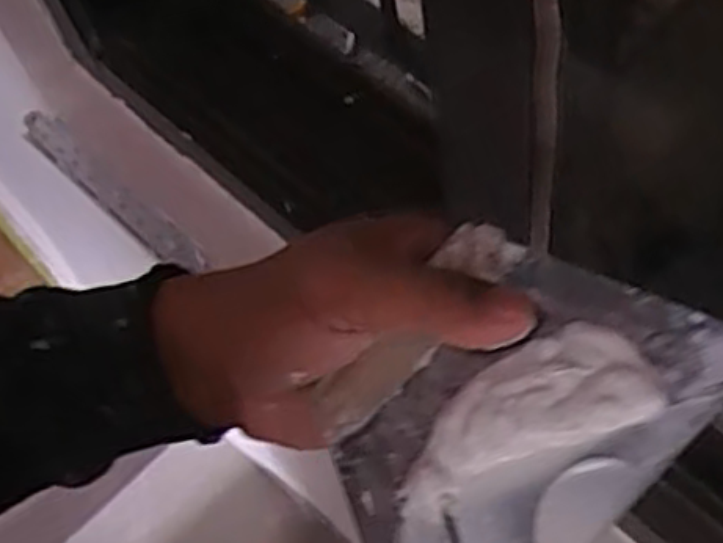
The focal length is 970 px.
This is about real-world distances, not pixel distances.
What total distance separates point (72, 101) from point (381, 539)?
525mm

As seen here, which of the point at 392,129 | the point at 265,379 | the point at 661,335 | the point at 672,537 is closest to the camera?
the point at 661,335

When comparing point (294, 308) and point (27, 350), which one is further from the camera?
point (27, 350)

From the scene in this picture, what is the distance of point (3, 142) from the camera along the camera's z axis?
4.775ft

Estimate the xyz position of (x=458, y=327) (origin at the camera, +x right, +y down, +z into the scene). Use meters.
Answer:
(0.032, 0.017, 0.303)

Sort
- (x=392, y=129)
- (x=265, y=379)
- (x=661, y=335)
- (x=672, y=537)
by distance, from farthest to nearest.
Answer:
(x=392, y=129) > (x=672, y=537) > (x=265, y=379) > (x=661, y=335)

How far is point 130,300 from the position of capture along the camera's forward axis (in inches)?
13.57

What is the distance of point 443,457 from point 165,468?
5.235 feet

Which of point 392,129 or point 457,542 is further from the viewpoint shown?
point 392,129

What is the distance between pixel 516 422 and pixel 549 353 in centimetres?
2.4

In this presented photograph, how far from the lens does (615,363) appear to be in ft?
0.953

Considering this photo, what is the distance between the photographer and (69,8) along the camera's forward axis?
62.5cm

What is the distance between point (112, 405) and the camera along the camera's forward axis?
1.154 ft

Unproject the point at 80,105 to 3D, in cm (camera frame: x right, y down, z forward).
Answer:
(-20.2, -12.3, 74.5)

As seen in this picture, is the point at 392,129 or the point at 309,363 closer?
the point at 309,363

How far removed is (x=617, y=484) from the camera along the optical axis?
0.286 meters

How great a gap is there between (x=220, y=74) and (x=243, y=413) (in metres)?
0.334

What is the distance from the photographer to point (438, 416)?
1.016 ft

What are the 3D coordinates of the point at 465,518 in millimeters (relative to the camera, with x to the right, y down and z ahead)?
(33, 75, 300)

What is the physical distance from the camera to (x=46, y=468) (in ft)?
1.198

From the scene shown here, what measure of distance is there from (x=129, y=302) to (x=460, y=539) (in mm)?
137

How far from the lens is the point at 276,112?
60.7 cm

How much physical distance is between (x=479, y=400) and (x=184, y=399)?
10.8 cm
